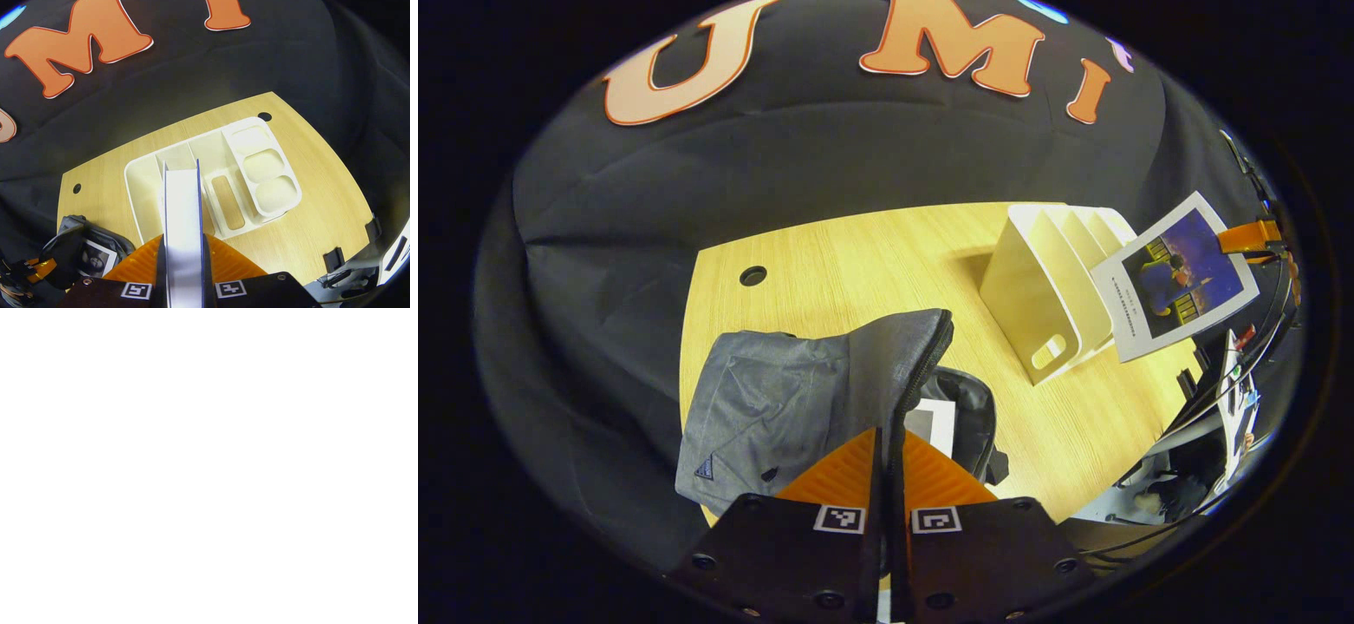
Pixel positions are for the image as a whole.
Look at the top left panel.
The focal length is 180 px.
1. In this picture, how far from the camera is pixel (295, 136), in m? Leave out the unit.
0.519
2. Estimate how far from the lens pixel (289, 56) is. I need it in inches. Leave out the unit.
19.7
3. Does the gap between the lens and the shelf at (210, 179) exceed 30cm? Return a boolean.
true
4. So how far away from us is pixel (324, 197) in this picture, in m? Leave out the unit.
0.379
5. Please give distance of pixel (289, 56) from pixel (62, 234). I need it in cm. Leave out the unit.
96.2
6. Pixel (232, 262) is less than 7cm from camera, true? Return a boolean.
false
